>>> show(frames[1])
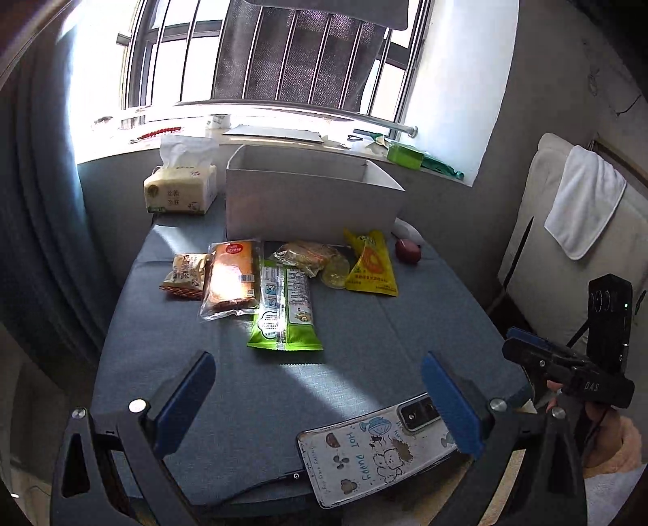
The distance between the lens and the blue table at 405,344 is 12in.
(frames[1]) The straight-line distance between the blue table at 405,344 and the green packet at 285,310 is 6in.
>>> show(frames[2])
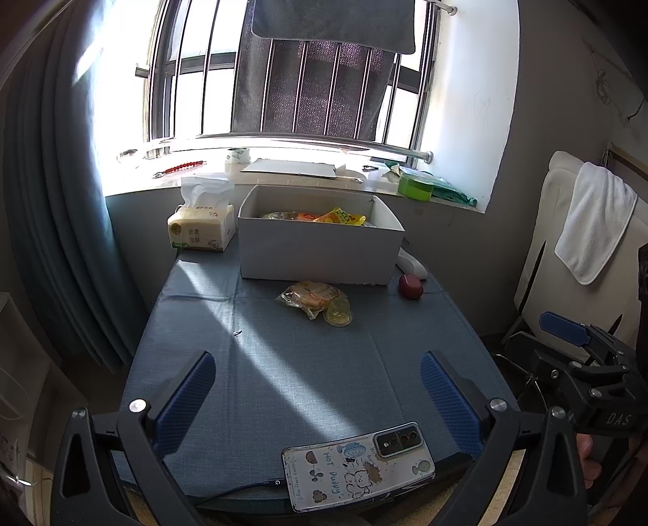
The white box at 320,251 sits 17in from the camera.
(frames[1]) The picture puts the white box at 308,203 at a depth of 14in.
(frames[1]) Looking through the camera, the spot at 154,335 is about 9in away.
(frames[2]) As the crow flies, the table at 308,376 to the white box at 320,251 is 8in.
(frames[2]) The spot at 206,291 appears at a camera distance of 16in.
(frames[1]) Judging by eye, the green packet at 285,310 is 11in from the camera.
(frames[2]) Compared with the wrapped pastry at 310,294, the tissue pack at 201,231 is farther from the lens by 3in.
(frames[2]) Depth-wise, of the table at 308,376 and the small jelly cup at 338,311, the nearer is the table.
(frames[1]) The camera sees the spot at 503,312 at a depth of 45in.
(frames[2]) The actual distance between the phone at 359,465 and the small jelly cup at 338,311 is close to 9in.
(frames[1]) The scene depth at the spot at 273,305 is 11in.
